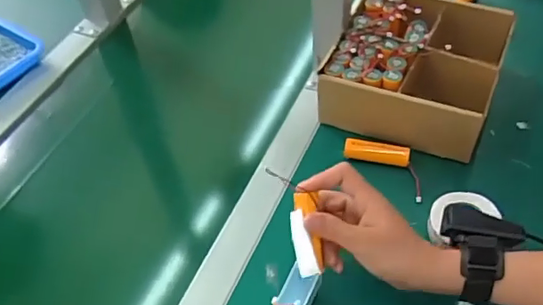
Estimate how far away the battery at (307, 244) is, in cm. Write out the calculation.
Edges: (301, 192), (311, 277)
Real size ~ 7.2 cm
Apparent size = sqrt((311 - 301)**2 + (277 - 192)**2) = 86 px
Focal length ~ 530 px
Distance = focal length * real size / apparent size = 530 * 7.2 / 86 = 44.4 cm
